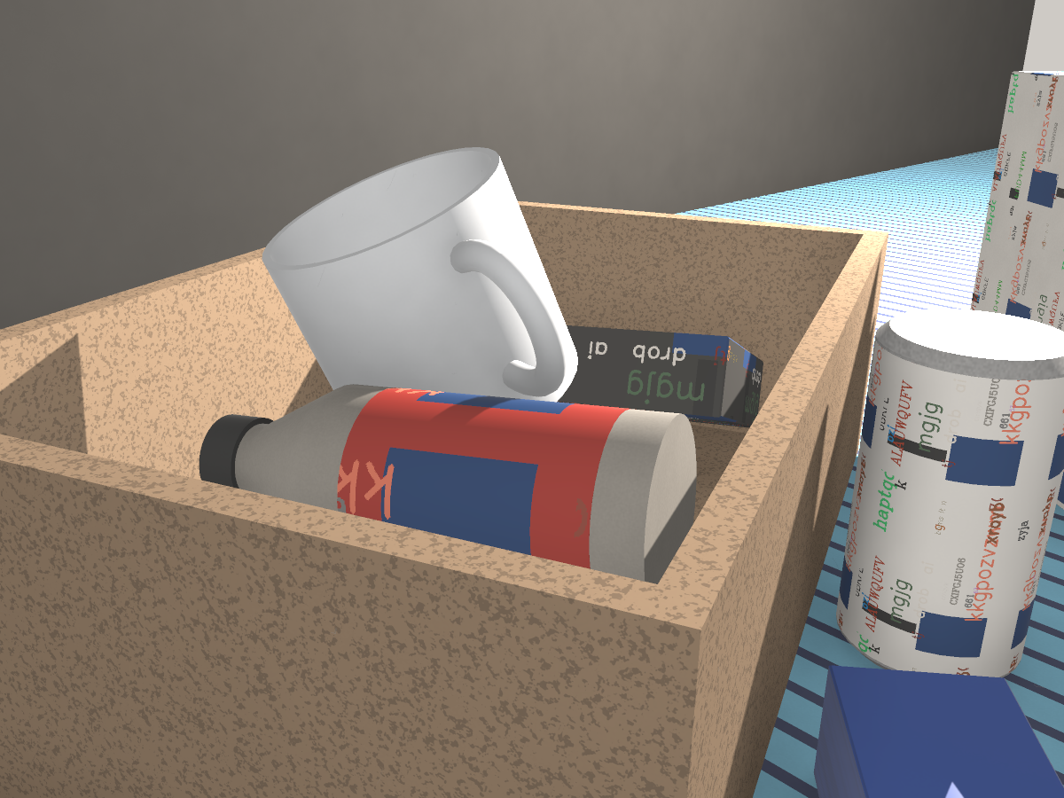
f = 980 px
> Is it the case that the can at (953, 491) is closer to the camera than the bottle at (479, 471)?
a. No b. Yes
a.
> Estimate the distance that separates the surface at (204, 728) and the surface at (425, 715).
a. 3cm b. 7cm
b.
> I'm trying to tell which is farther from the camera, the surface at (378, 267) or the surface at (744, 762).
a. the surface at (378, 267) b. the surface at (744, 762)
a.
> Need depth of the surface at (250, 700) from the camera.
a. 38cm b. 23cm c. 8cm d. 13cm
b.
> Does the surface at (425, 715) lie beyond 34cm of the camera?
a. Yes b. No
b.
> Report the depth value at the surface at (637, 778).
a. 9cm b. 37cm c. 5cm d. 19cm
d.
> Estimate depth: the mug at (426, 284).
a. 31cm b. 68cm c. 46cm
a.
> what is distance of the surface at (204, 728) to the camera
a. 10cm b. 15cm c. 24cm
c.
